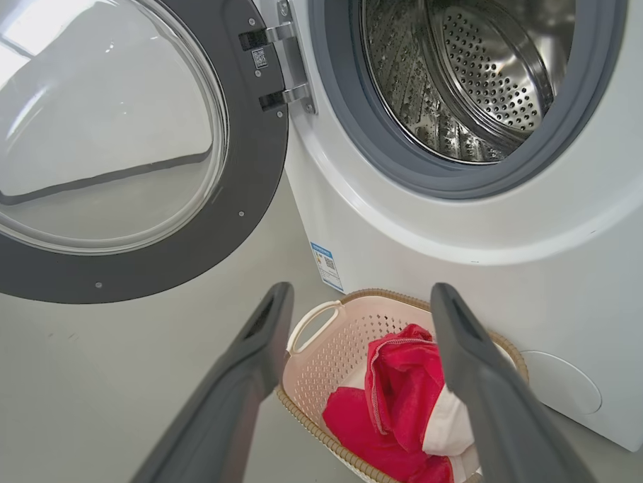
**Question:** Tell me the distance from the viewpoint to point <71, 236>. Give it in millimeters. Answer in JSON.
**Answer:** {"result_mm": 454}

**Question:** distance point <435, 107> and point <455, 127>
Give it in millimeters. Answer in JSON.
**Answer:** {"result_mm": 56}

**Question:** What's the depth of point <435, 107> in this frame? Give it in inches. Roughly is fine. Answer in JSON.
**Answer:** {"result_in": 27}

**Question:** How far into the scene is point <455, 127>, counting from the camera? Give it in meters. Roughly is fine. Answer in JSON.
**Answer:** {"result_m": 0.68}

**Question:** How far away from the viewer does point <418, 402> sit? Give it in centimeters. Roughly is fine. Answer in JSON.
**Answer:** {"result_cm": 41}

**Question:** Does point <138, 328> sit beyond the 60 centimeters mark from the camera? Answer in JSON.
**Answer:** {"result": true}

